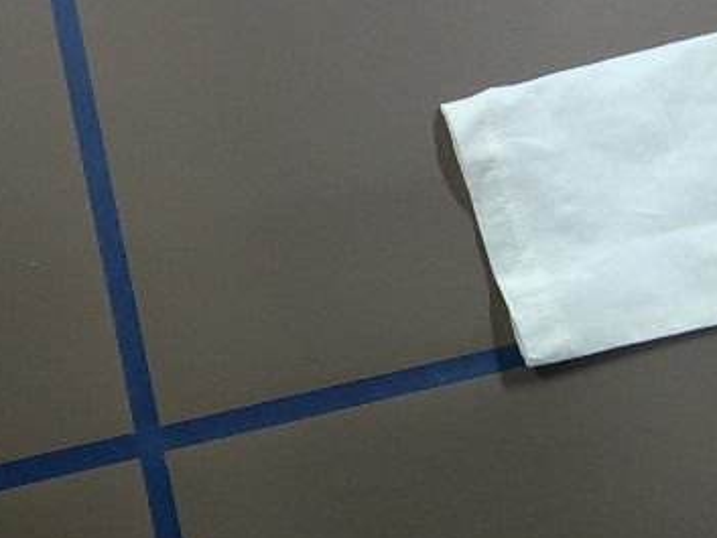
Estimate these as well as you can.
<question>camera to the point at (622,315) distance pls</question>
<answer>approx. 403 mm</answer>
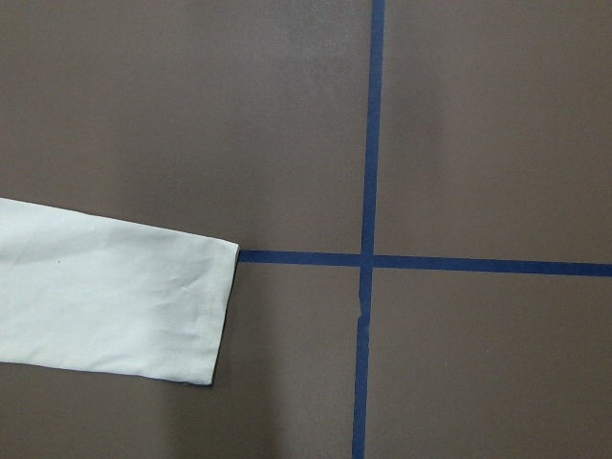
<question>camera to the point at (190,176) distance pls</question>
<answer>approx. 355 mm</answer>
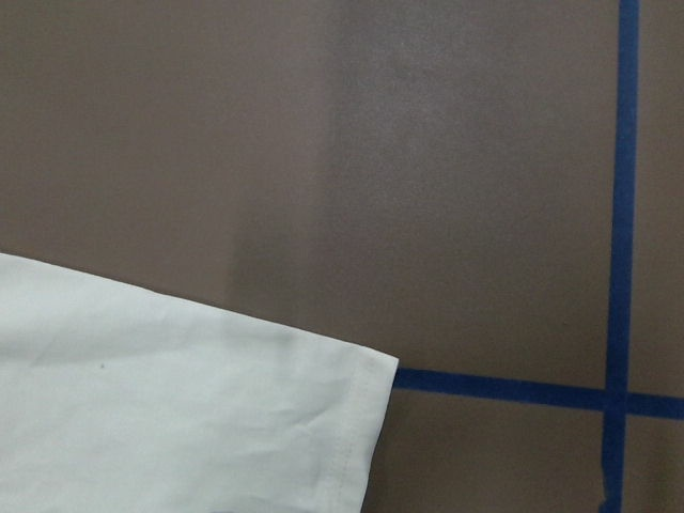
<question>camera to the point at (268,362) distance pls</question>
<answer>approx. 241 mm</answer>
